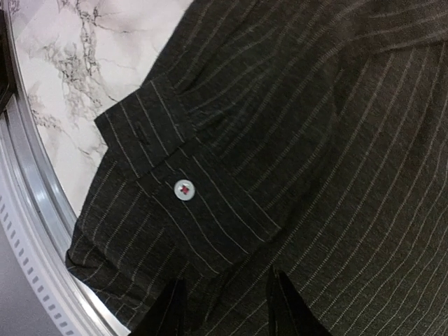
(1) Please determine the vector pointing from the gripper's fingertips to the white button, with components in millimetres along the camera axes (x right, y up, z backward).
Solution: (-20, 39, -39)
